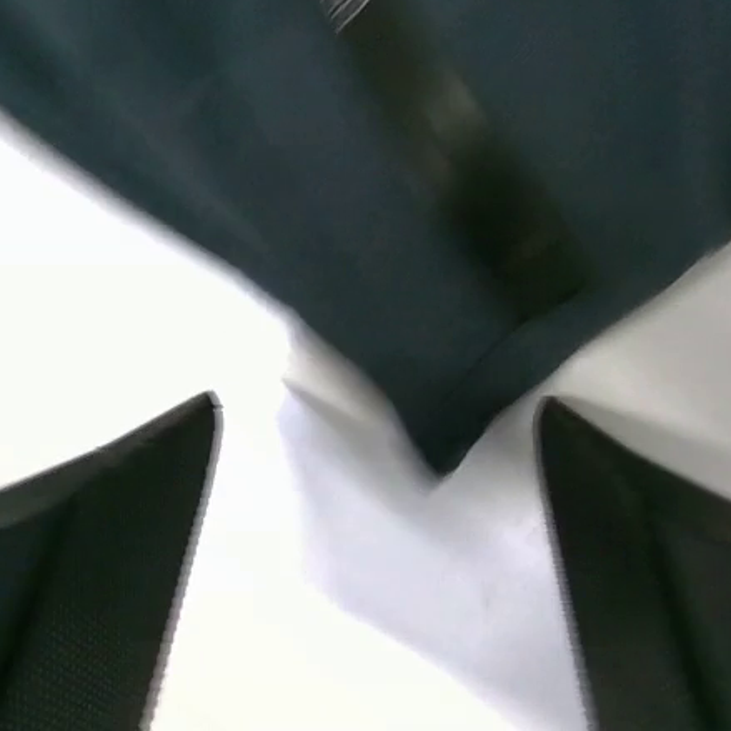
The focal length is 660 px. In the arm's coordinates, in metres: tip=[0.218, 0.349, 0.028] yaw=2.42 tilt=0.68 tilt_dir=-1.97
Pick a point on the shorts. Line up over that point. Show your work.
Shorts: pixel (428, 415)
Where the gripper would land: (386, 397)
Offset right in the picture ≈ 0.011 m
Offset up in the picture ≈ -0.004 m
Picture right, in the arm's axes = (cos(yaw), sin(yaw)) = (cos(2.42), sin(2.42)) = (-0.751, 0.661)
Picture up, in the arm's axes = (-sin(yaw), cos(yaw)) = (-0.661, -0.751)
Move = offset right × picture right + offset up × picture up = 0.011 × (-0.751, 0.661) + (-0.004) × (-0.661, -0.751) = (-0.006, 0.010) m
New position = tip + move = (0.218, 0.349) + (-0.006, 0.010) = (0.212, 0.359) m
Distance to move = √((-0.006)² + 0.010²) = 0.012 m
Lined up to begin with (within 0.02 m)? 0.012 < 0.02, so yes
